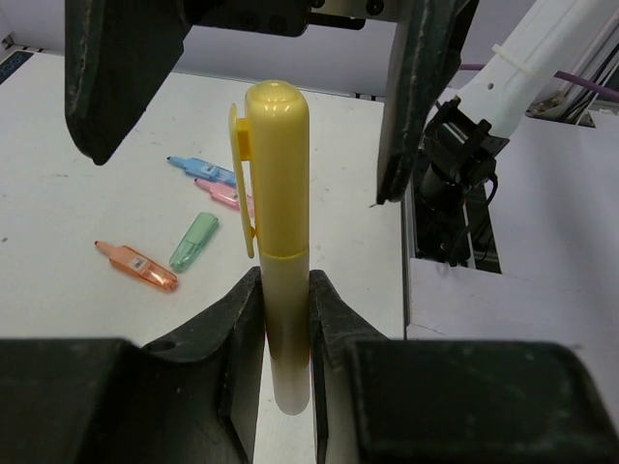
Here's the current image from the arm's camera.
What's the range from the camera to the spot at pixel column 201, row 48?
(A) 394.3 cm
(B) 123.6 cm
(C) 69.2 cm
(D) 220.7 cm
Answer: C
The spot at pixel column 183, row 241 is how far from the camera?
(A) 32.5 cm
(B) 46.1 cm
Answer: B
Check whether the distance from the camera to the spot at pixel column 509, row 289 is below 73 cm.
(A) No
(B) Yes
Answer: B
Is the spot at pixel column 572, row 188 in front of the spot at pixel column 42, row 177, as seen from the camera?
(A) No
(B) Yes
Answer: A
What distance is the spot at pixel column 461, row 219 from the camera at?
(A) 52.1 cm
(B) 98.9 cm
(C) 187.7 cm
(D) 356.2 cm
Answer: A
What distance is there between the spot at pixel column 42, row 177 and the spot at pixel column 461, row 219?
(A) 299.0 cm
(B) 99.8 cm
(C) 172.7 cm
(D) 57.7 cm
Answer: D
